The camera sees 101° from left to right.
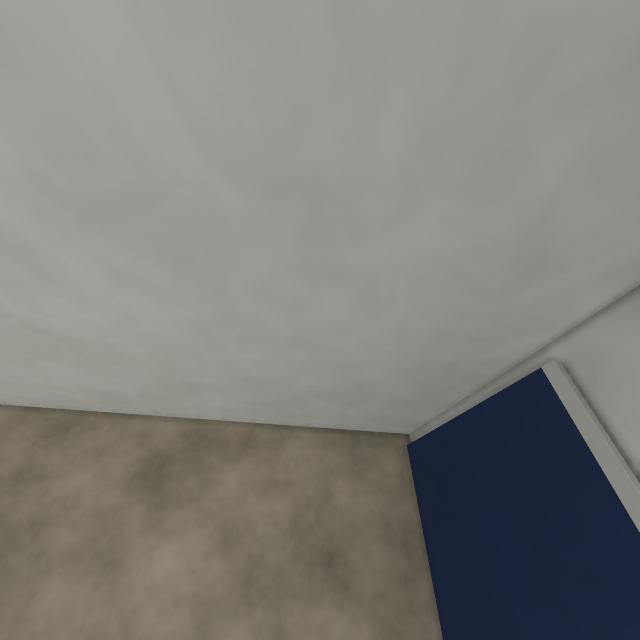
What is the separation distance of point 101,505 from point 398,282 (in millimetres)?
2326

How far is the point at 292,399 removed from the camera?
71.84 inches

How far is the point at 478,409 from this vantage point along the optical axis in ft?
5.197

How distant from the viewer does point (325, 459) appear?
2.144m

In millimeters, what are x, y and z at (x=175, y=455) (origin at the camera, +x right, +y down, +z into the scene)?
(-1091, 1023, 1966)

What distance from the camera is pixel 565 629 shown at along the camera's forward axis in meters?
1.016

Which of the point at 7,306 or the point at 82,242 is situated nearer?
the point at 82,242

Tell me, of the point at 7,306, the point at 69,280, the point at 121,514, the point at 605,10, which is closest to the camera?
the point at 605,10

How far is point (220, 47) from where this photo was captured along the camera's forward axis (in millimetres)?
506

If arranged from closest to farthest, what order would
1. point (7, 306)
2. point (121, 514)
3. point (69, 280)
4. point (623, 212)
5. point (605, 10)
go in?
point (605, 10)
point (623, 212)
point (69, 280)
point (7, 306)
point (121, 514)

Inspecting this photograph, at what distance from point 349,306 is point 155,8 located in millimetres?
893

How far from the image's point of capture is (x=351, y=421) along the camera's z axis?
2.165 metres

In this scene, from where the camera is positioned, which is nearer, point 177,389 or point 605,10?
point 605,10

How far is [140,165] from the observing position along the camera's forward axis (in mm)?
670

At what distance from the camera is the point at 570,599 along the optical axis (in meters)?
1.012

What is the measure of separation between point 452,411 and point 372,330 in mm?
1156

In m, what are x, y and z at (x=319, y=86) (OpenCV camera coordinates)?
(-0.001, -0.492, 0.548)

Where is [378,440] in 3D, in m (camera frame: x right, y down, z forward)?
(0.522, 1.075, 2.323)

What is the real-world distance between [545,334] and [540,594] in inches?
44.08

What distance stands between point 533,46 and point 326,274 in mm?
690

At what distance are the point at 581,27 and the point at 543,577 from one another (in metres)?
1.824

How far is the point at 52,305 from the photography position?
42.95 inches

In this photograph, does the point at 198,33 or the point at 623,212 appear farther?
the point at 623,212
